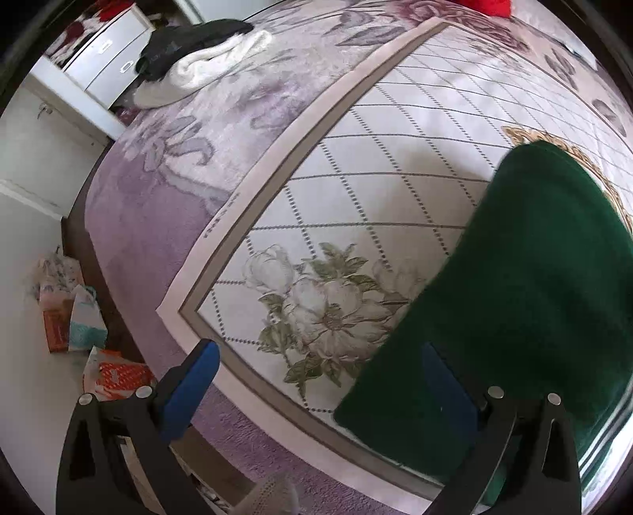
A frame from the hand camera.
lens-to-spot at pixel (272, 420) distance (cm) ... 17.6
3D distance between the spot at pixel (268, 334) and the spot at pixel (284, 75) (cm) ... 38.8
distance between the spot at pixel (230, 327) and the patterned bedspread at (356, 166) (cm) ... 19.4
